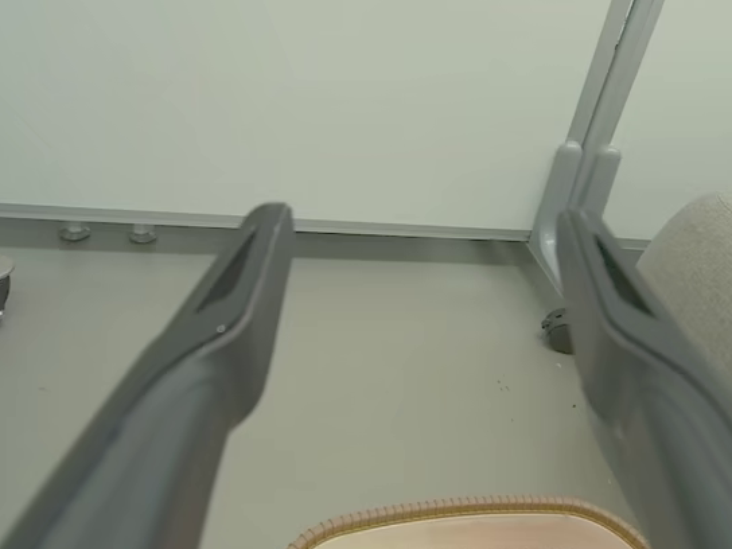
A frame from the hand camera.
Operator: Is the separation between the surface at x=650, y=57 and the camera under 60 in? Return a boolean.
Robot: True
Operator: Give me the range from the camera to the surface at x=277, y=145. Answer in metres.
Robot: 0.861
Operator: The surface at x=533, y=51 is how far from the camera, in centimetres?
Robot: 83.9
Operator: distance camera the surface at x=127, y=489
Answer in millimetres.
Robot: 67
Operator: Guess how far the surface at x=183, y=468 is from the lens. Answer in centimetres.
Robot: 7.3
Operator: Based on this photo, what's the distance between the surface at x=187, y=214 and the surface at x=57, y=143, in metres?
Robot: 0.183
